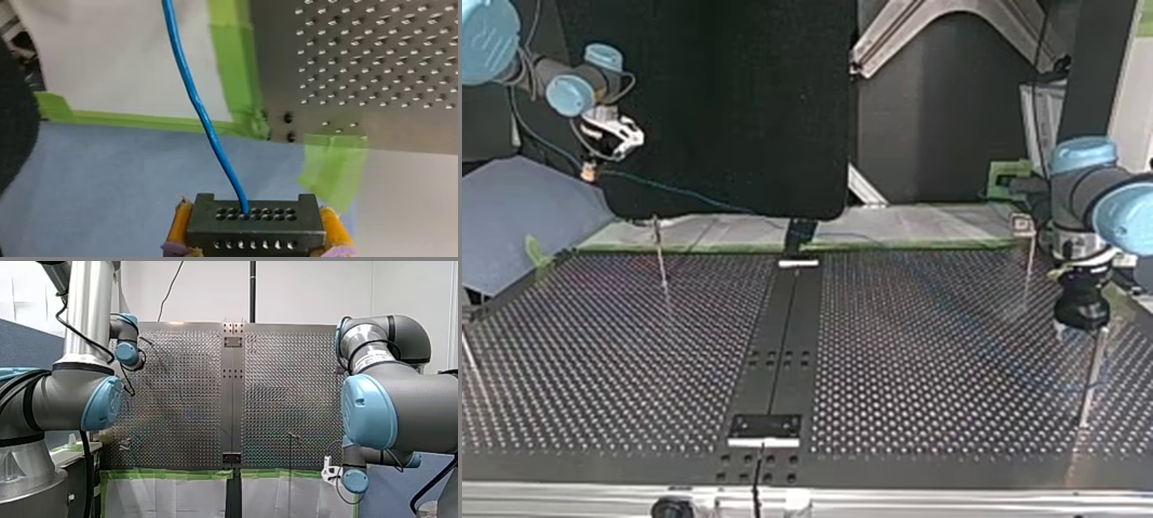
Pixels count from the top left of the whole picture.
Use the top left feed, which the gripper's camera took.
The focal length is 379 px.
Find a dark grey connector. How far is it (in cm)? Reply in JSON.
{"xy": [250, 220], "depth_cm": 11.7}
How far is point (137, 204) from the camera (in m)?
0.659
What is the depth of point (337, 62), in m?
0.365
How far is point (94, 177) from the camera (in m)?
0.645
